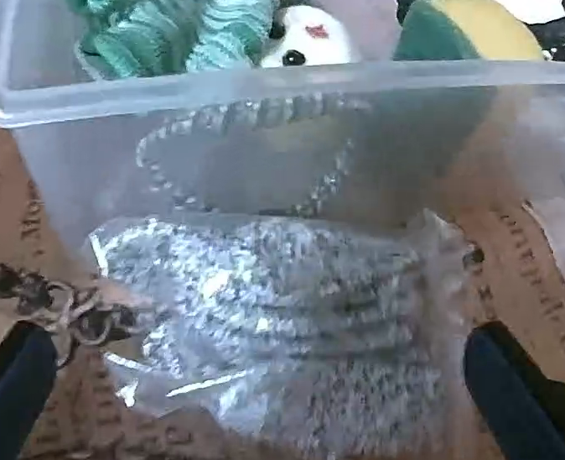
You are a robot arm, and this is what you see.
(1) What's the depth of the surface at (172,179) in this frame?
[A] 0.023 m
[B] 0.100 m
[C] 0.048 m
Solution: B
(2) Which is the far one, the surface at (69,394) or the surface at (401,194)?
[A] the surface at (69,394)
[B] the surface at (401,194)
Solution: B
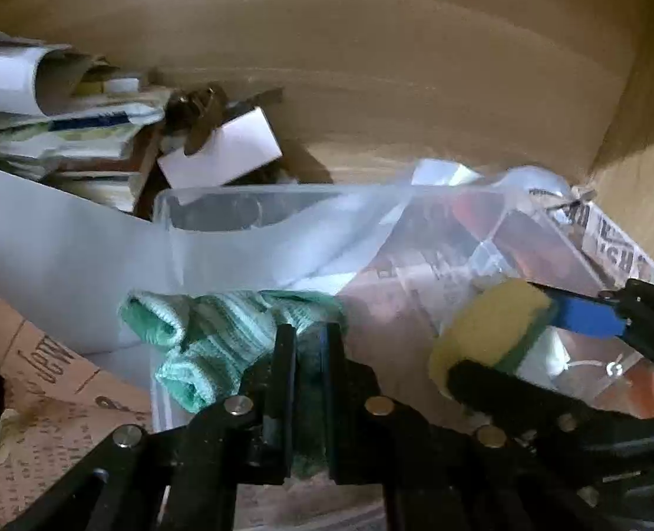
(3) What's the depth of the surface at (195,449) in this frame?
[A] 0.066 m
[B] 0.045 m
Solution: A
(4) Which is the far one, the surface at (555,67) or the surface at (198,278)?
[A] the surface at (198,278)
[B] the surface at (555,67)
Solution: B
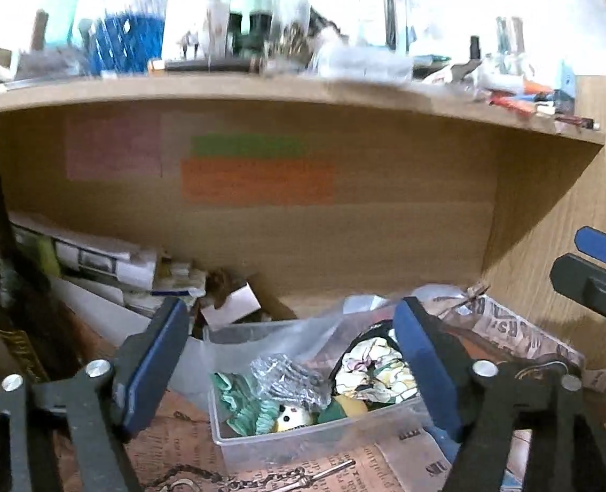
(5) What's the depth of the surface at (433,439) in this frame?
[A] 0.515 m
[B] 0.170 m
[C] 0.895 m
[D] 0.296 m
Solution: D
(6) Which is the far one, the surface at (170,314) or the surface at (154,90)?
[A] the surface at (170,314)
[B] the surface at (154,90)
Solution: B
